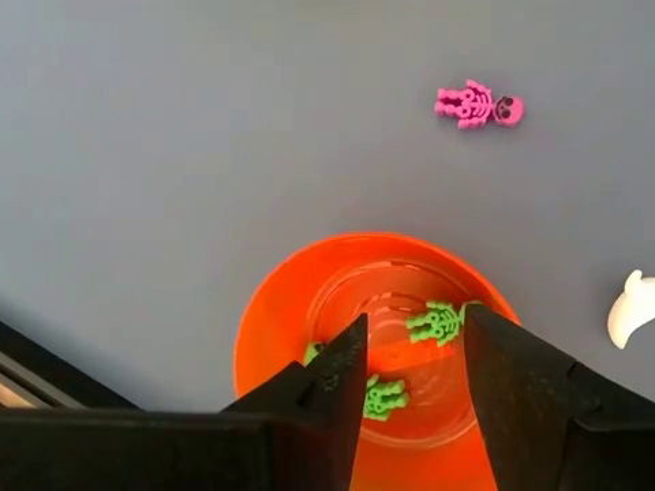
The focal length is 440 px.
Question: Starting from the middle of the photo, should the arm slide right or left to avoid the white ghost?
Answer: left

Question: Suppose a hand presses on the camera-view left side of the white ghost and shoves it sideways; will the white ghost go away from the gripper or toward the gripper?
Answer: away from the gripper

